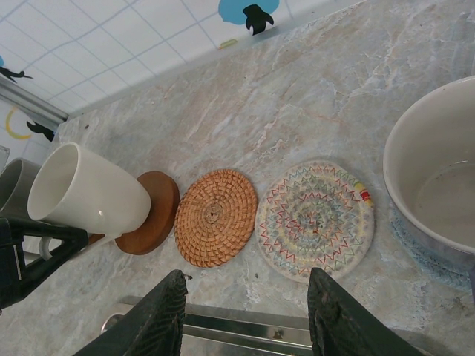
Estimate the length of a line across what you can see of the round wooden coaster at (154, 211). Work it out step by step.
Actual size: about 10.3 cm
Opposite edges: (136, 254), (165, 174)
Size in the image = sqrt((165 - 136)^2 + (254 - 174)^2) = 85 px
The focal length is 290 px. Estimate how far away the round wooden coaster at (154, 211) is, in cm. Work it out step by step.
Depth = focal length * actual size / size in the image = 290 * 10.3 / 85 = 35.1 cm
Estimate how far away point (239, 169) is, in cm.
32.3
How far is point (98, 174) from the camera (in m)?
0.28
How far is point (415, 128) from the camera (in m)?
0.16
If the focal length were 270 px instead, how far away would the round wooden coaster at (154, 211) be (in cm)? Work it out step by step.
Depth = focal length * actual size / size in the image = 270 * 10.3 / 85 = 32.7 cm
